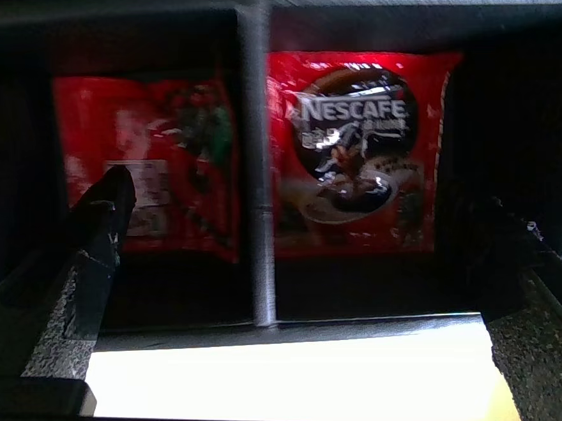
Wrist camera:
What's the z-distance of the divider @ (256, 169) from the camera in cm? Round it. 9 cm
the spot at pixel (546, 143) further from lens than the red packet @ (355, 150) nope
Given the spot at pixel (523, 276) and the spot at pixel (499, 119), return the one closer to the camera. the spot at pixel (523, 276)
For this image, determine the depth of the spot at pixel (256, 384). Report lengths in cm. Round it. 31 cm
